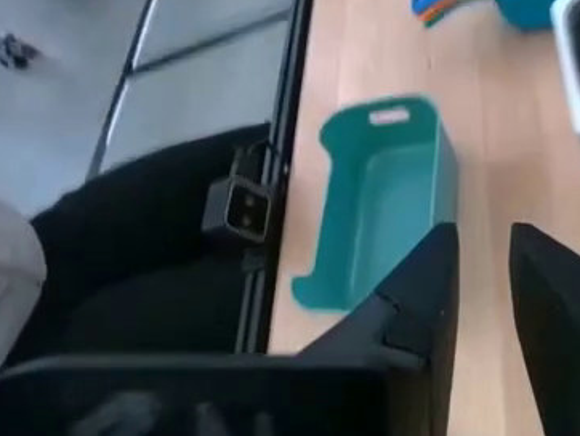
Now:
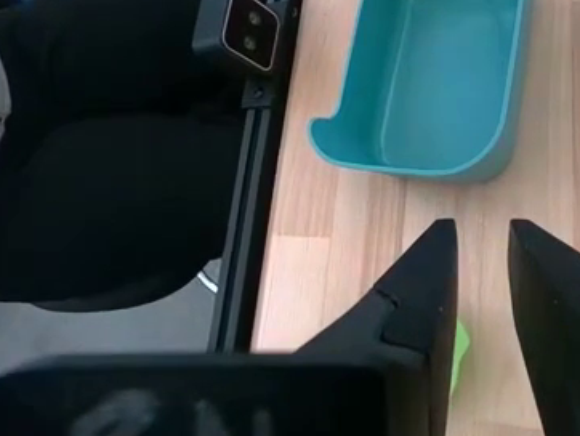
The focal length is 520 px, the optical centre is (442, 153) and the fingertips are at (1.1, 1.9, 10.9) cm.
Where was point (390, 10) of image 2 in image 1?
[353, 179]
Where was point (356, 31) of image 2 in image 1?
[326, 202]
